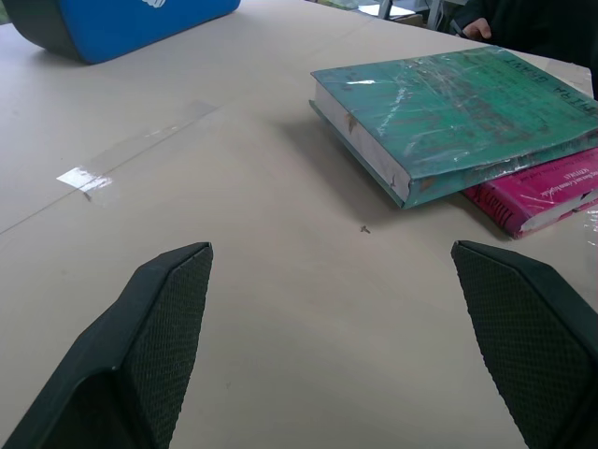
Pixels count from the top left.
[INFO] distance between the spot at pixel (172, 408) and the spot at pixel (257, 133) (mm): 265
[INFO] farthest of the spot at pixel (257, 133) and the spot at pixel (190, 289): spot at pixel (257, 133)
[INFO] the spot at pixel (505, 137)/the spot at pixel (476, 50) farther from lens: spot at pixel (476, 50)
